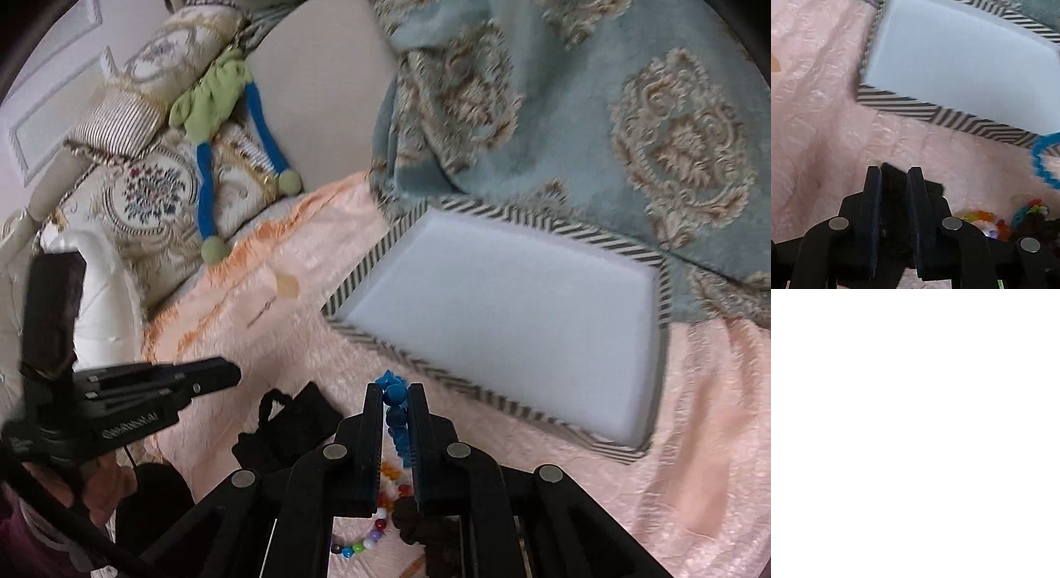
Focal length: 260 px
[INFO] the black fabric accessory at pixel (891, 279) depth (from camera): 170 millimetres.
[INFO] point (1024, 44) camera distance: 378 millimetres.
[INFO] 3D distance between the black fabric accessory at pixel (891, 279) and point (785, 59): 254 millimetres.
[INFO] nearer of point (800, 100) and point (785, 59): Point (800, 100).
[INFO] 3D distance between point (989, 46) and point (1012, 10): 108 millimetres.
[INFO] distance from camera to point (1012, 10): 379 millimetres.
[INFO] point (775, 129) z distance from camera: 192 millimetres.
